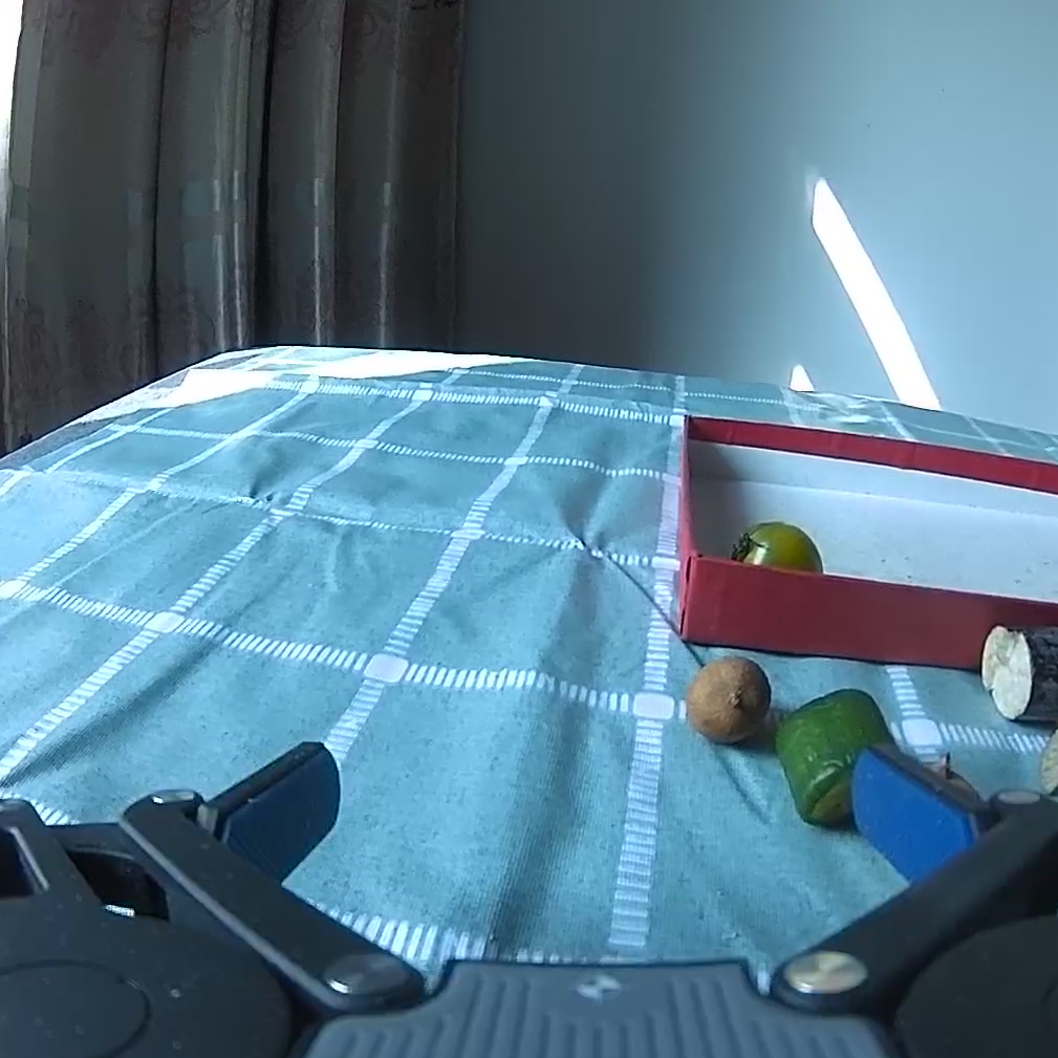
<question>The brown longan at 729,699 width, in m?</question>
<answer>0.025 m</answer>
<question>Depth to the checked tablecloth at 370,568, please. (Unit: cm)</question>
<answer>I'd estimate 31.0 cm.</answer>
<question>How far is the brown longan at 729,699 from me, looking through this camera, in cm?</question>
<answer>Maybe 22.0 cm.</answer>
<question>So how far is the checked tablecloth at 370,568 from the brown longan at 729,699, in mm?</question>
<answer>About 162 mm, straight-line.</answer>
